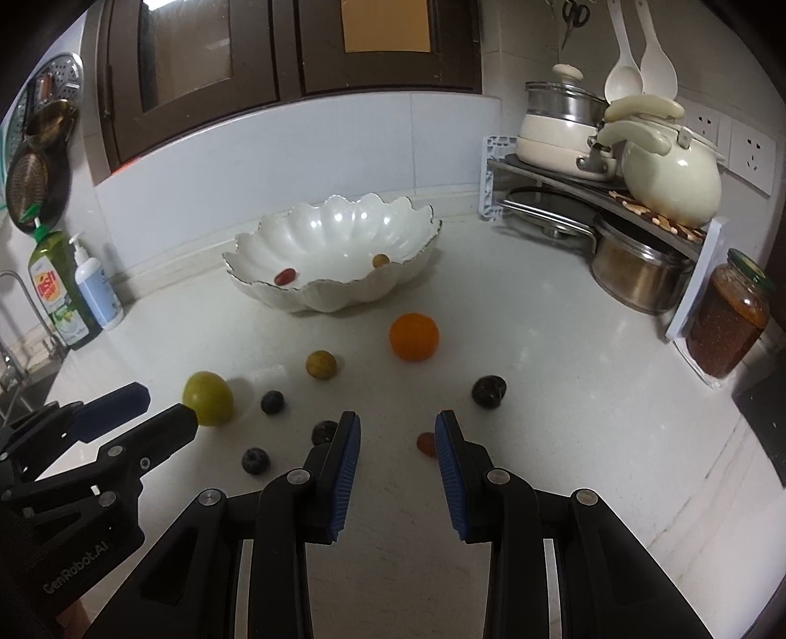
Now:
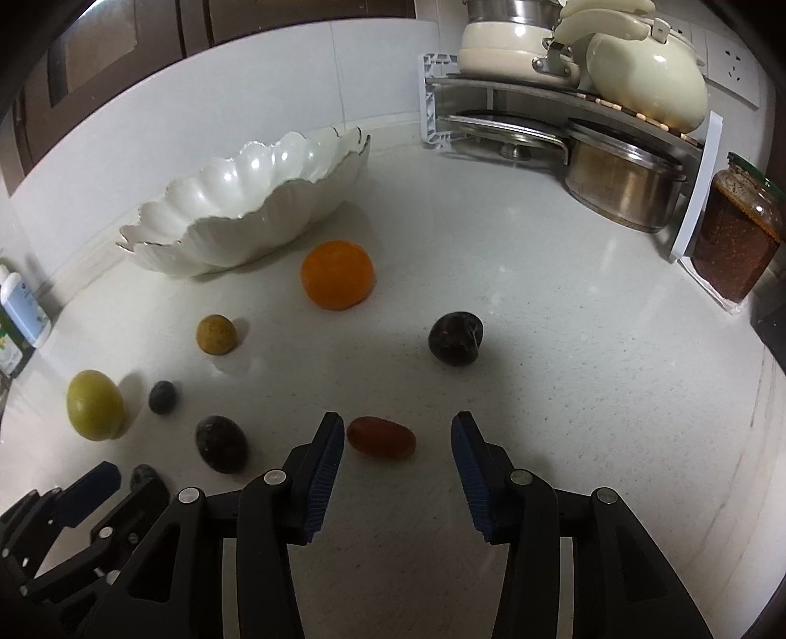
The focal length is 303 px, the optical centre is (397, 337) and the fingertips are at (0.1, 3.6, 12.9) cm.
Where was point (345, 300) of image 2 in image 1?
[418, 356]
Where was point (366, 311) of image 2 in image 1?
[431, 365]
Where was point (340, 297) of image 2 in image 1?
[416, 354]
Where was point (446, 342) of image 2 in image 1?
[481, 394]
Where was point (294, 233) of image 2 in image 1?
[381, 295]
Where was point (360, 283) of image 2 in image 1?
[430, 346]
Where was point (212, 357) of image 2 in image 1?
[315, 380]
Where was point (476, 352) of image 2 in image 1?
[499, 402]
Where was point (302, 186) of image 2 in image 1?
[394, 266]
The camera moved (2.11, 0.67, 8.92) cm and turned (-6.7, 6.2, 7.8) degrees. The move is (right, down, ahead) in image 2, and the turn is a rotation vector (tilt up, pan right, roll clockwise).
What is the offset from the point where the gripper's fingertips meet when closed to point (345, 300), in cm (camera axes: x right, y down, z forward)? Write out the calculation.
Match in image 1: (418, 356)
Lens distortion: small
With the camera's turn undone = (418, 356) rotated by (6.7, -6.2, -7.8) degrees = (385, 320)
Shift in x = 385 - 345 = 40 px
Pixels from centre = 385 - 397 = -12 px
Depth = (focal length · move right - pixels from centre · move ahead) / shift = (303 · 2.11 - (-12) · 8.92) / 40 = (639.33 - (-107.04)) / 40 = 746.37 / 40 = 18.7 cm
Right of the camera = (x - centre x) · depth / focal length = (345 - 397) · 18.7 / 303 = -3.2 cm
Down from the camera = (y - centre y) · depth / focal length = (300 - 337) · 18.7 / 303 = -2.3 cm
Offset = (right, down, depth) - fingertips = (-3.2, -2.3, 18.7) - (0.1, 3.6, 12.9) = (-3.3, -5.9, 5.8) cm
Between the fingers? no
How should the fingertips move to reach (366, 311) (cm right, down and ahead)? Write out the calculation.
Match in image 1: (431, 365)
Lens distortion: small
With the camera's turn undone = (431, 365) rotated by (6.7, -6.2, -7.8) degrees = (399, 327)
Shift in x = 399 - 366 = 33 px
Pixels from centre = 399 - 397 = 2 px
Depth = (focal length · move right - pixels from centre · move ahead) / shift = (303 · 2.11 - 2 · 8.92) / 33 = (639.33 - 17.84) / 33 = 621.49 / 33 = 18.8 cm
Right of the camera = (x - centre x) · depth / focal length = (366 - 397) · 18.8 / 303 = -1.9 cm
Down from the camera = (y - centre y) · depth / focal length = (311 - 337) · 18.8 / 303 = -1.6 cm
Offset = (right, down, depth) - fingertips = (-1.9, -1.6, 18.8) - (0.1, 3.6, 12.9) = (-2.0, -5.2, 5.9) cm
Between the fingers? no
